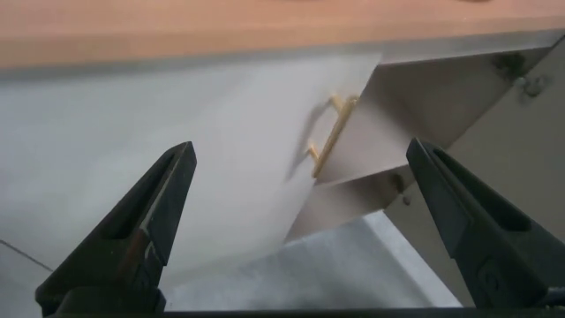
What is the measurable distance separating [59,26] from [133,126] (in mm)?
91

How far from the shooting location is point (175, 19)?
0.486 ft

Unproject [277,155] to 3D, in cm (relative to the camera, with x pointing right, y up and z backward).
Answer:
(-0.3, 0.9, -34.2)

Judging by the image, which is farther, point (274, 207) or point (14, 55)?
point (274, 207)

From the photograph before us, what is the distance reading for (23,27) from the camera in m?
0.125

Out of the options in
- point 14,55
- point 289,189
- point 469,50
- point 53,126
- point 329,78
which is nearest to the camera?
point 14,55

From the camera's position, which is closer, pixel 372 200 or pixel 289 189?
pixel 289 189

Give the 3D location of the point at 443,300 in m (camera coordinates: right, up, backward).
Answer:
(0.512, -0.433, -0.886)

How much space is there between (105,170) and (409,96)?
687 millimetres

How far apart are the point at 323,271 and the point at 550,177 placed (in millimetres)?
585

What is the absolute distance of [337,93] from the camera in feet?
0.942

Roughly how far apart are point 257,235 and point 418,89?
0.505 metres

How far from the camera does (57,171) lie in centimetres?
22.0

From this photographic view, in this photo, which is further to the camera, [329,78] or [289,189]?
[289,189]

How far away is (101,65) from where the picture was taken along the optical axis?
16.1 cm

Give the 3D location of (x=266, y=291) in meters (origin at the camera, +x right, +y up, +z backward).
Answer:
(-0.038, -0.361, -0.797)

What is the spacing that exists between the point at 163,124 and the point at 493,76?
57.9cm

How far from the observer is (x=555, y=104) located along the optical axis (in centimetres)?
45.3

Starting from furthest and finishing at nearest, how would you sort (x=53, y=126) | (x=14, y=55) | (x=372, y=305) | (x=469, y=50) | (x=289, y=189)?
(x=372, y=305), (x=289, y=189), (x=469, y=50), (x=53, y=126), (x=14, y=55)

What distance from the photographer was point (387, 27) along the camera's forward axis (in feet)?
0.673

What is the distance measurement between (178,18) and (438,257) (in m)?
0.839

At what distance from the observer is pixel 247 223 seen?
19.72 inches

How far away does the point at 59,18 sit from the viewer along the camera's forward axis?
13.1 centimetres
